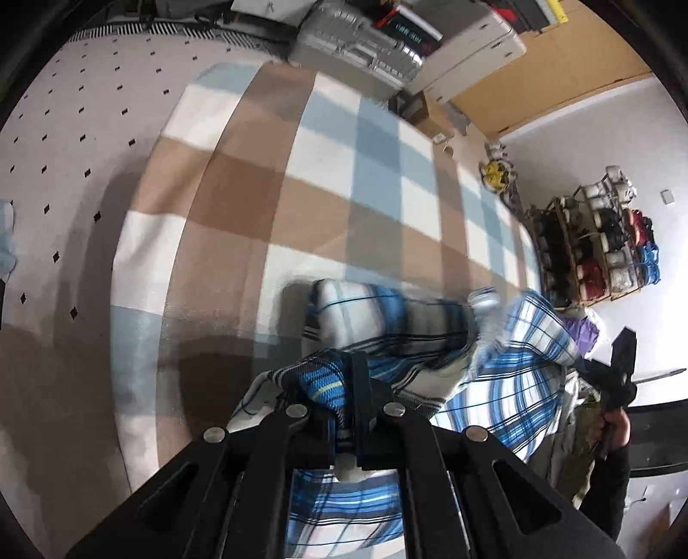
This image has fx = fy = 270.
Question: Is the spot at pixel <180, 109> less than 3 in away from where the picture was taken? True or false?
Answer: false

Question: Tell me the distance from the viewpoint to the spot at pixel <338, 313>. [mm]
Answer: Roughly 150 mm.

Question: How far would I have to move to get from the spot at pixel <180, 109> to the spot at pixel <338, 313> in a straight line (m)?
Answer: It's about 0.179 m.

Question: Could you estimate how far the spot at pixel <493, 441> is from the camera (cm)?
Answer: About 6.1 cm from the camera.

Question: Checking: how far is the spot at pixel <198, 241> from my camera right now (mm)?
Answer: Looks like 127 mm.

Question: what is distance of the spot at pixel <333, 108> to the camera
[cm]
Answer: Maybe 20.1 cm.

